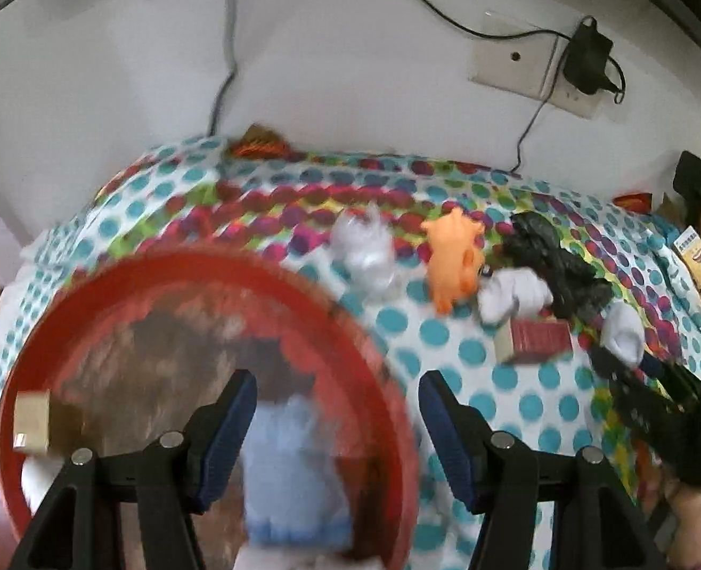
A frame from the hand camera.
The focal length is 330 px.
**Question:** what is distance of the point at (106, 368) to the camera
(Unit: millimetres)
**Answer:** 209 millimetres

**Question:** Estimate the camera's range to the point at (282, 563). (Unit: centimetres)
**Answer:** 11.9 centimetres

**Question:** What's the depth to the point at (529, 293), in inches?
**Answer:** 8.9 inches

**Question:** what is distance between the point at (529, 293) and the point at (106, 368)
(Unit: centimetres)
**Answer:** 34.6 centimetres

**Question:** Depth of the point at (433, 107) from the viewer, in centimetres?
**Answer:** 32.2 centimetres

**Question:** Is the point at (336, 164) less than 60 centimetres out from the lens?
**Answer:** yep

